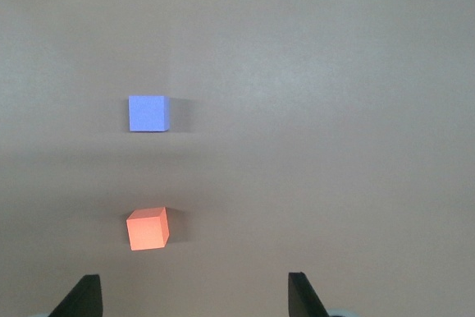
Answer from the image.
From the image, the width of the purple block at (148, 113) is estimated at sixty-seven millimetres.
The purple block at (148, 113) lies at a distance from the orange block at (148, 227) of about two hundred six millimetres.
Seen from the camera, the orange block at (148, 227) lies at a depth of five hundred seventy-nine millimetres.
